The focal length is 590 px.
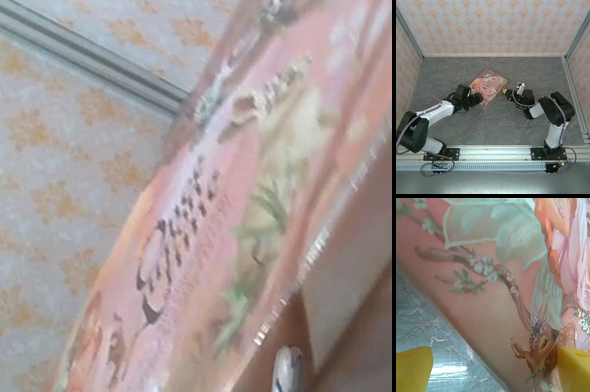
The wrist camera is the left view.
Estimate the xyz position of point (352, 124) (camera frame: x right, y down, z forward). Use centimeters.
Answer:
(2.8, -1.3, 10.6)

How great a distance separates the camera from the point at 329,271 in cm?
10.0

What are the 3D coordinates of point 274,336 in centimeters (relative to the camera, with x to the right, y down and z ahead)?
(1.4, 2.5, 10.4)

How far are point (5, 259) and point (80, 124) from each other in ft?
0.65

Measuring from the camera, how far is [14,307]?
72.5 centimetres

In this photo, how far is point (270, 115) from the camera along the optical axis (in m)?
0.15

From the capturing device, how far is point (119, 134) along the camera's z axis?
823mm

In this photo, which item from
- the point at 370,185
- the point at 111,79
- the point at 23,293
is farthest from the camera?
the point at 111,79

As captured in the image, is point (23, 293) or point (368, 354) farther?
point (23, 293)

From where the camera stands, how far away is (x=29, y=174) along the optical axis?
76.9cm

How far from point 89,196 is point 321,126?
689 mm

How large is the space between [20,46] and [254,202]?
72.7cm

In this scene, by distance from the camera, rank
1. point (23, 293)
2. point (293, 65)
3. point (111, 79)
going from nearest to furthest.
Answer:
point (293, 65), point (23, 293), point (111, 79)

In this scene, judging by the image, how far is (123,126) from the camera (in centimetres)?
82.8

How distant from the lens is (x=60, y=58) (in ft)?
2.64

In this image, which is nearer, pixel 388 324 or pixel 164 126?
pixel 388 324

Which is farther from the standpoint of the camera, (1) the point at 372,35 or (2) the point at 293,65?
(2) the point at 293,65

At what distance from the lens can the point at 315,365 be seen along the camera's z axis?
104 mm

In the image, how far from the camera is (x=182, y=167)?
0.23 metres

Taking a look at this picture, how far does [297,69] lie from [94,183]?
66.4cm

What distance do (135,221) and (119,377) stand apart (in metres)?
0.09

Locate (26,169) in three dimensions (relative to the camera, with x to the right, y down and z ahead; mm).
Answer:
(-204, -32, 769)

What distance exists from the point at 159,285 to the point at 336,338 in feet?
0.30
